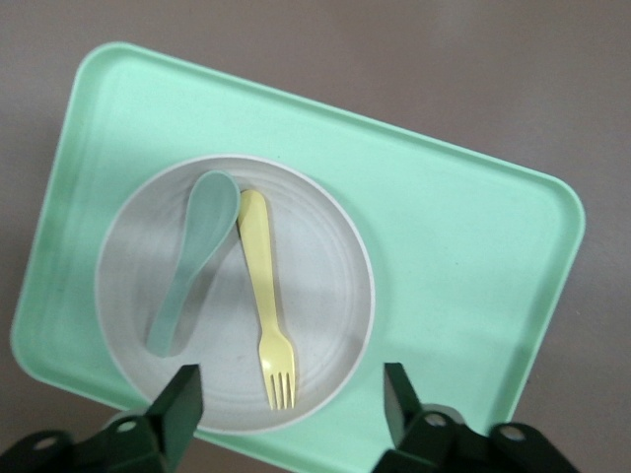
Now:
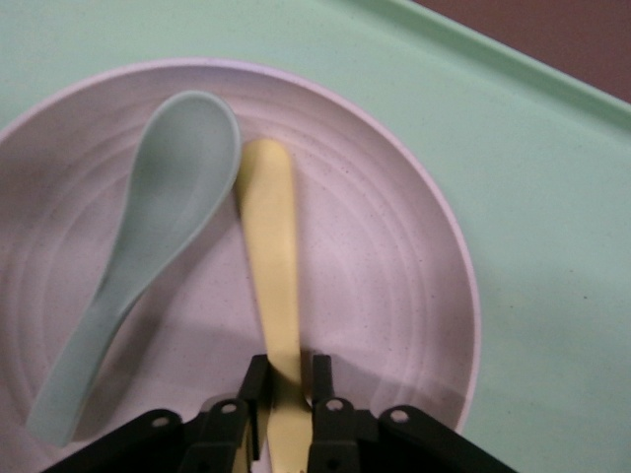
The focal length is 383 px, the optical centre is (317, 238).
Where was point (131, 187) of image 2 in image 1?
[188, 220]
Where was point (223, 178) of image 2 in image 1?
[232, 212]
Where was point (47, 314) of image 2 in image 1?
[151, 288]
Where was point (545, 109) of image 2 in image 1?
[418, 152]
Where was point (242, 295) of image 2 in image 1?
[249, 273]
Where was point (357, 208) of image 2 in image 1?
[309, 220]
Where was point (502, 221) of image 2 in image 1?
[397, 221]
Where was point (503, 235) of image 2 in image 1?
[398, 229]
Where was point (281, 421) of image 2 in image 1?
[274, 340]
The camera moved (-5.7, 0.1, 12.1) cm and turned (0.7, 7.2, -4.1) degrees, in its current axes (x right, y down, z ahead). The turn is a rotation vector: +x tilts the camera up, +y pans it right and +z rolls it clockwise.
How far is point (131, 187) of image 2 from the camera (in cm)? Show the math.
Match in image 1: (188, 220)
Lens distortion: small
With the camera's turn undone = (188, 220) rotated by (-0.7, -7.2, 4.1) degrees = (133, 212)
Shift in y = 212 − 187 = 25 px
Pixels from centre = 212 − 238 = -26 px
Depth = (focal length × move down − pixels from centre × move ahead) / shift = (383 × 0.1 − (-26) × 12.1) / 25 = (38.3 − (-314.6)) / 25 = 352.9 / 25 = 14.1 cm
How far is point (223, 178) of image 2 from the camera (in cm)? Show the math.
Match in image 1: (232, 212)
Lens distortion: small
With the camera's turn undone = (232, 212) rotated by (-0.7, -7.2, 4.1) degrees = (182, 208)
Shift in x = 182 − 223 = -41 px
Pixels from centre = 182 − 317 = -135 px
Depth = (focal length × move right − pixels from centre × move ahead) / shift = (383 × (-5.7) − (-135) × 12.1) / (-41) = (-2183.1 − (-1633.5)) / (-41) = -549.6 / (-41) = 13.4 cm
